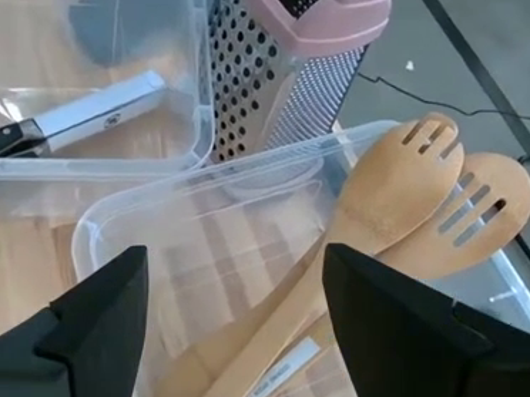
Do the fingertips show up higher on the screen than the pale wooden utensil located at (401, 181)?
No.
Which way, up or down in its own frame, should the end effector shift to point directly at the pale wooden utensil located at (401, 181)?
In the gripper frame, pointing straight at the pale wooden utensil located at (401, 181) requires the gripper to move down.
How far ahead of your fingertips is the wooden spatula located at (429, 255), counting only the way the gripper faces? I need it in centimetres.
Only counting the approach direction, the wooden spatula located at (429, 255) is forward of the fingertip plane by 16.8 cm.
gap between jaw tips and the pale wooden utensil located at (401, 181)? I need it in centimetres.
The straight-line distance between the gripper tips and the pale wooden utensil located at (401, 181) is 23.1 cm.
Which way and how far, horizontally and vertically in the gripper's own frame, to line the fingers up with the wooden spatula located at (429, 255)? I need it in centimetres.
To line the gripper up with the wooden spatula located at (429, 255) in its own frame, it should move 14.1 cm right and 9.5 cm down.
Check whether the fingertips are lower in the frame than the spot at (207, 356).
No.
